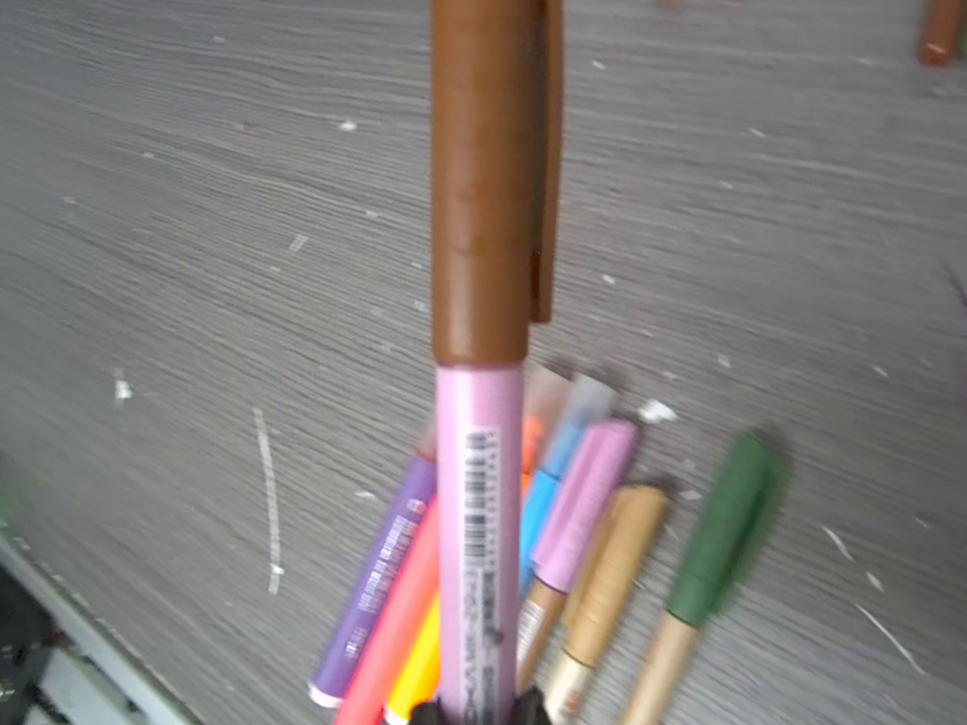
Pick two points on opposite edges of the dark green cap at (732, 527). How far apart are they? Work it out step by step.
Physical size ≈ 5.6 cm
Endpoints: (689, 624), (768, 449)
Size in pixels = √((768 − 689)² + (624 − 449)²) = 192 px
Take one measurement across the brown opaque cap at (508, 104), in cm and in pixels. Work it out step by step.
Physical size ≈ 1.7 cm
Endpoints: (432, 104), (562, 104)
Size in pixels = 562 − 432 = 130 px
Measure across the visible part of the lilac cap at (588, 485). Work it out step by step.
Physical size ≈ 5.7 cm
Endpoints: (544, 582), (619, 420)
Size in pixels = √((619 − 544)² + (582 − 420)²) = 179 px
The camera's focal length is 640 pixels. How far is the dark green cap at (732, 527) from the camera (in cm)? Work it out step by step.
Distance = focal length × physical size / size in pixels = 640 × 5.6 / 192 = 18.7 cm
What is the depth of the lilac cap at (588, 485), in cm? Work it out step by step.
Distance = focal length × physical size / size in pixels = 640 × 5.7 / 179 = 20.4 cm
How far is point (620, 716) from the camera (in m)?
0.21
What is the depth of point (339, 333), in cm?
28.8
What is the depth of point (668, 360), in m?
0.22
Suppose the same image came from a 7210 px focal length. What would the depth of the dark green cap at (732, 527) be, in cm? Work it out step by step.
Distance = focal length × physical size / size in pixels = 7210 × 5.6 / 192 = 210.3 cm
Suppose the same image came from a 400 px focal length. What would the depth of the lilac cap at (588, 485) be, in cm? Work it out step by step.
Distance = focal length × physical size / size in pixels = 400 × 5.7 / 179 = 12.7 cm
